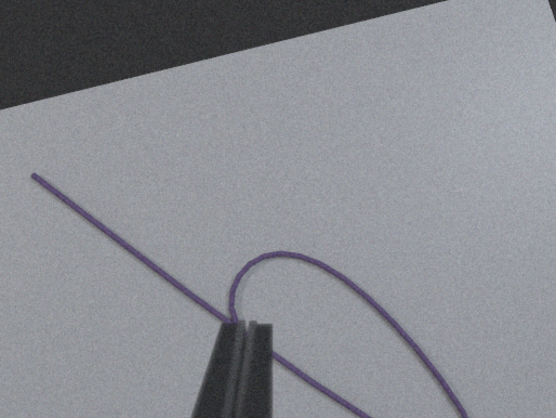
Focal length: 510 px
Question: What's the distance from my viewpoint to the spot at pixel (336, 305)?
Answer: 28.1 cm

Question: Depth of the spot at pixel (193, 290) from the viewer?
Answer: 28.3 cm

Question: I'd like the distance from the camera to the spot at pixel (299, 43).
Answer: 30.5 cm

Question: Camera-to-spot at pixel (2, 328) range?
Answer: 28.1 cm

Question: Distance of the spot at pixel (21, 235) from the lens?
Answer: 28.9 cm

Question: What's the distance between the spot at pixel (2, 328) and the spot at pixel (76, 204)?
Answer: 7.7 cm

